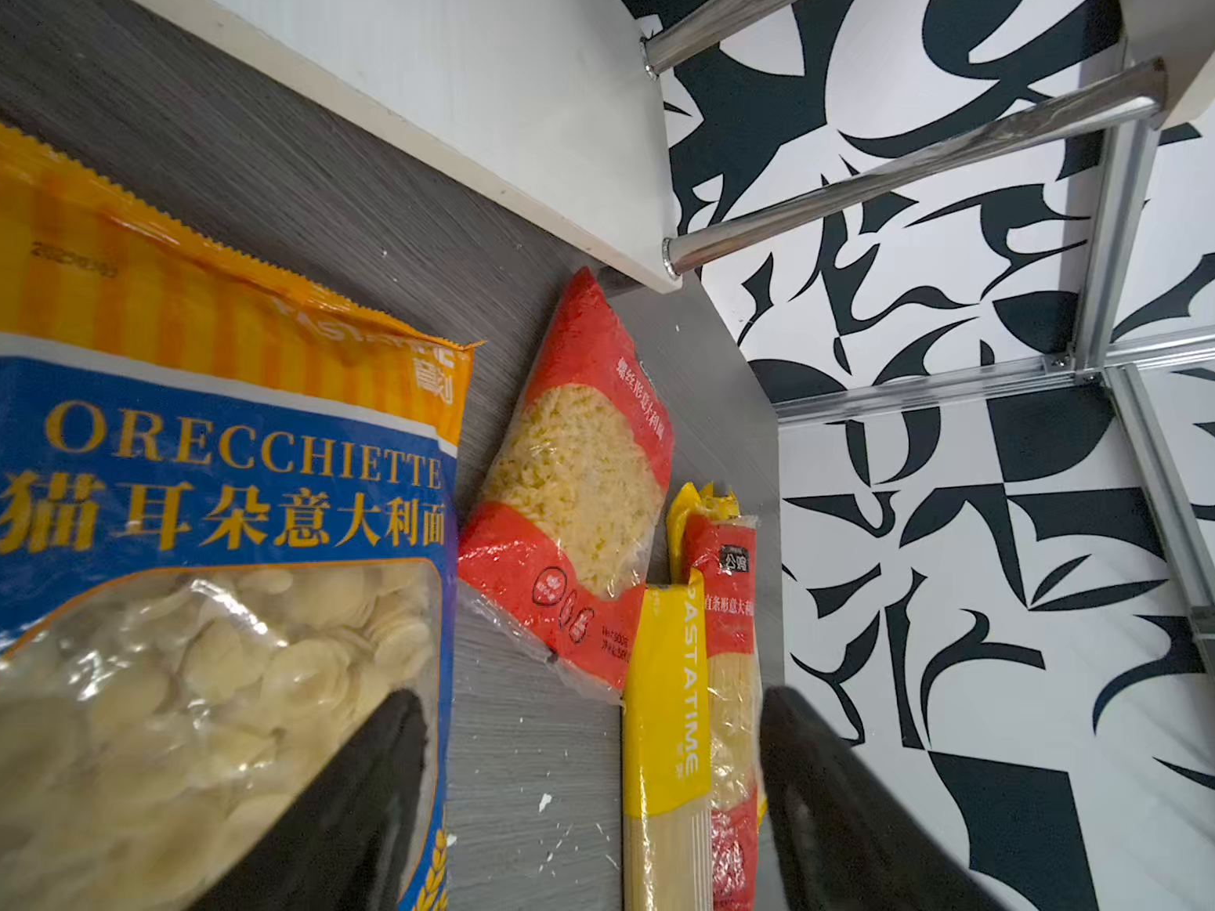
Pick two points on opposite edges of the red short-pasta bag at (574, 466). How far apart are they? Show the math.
Physical size ≈ 21.2 cm
Endpoints: (533, 650), (610, 306)
Size in the image = sqrt((610 - 533)^2 + (650 - 306)^2) = 353 px
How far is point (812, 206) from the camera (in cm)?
34.4
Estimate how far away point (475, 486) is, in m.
0.293
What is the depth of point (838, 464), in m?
0.898
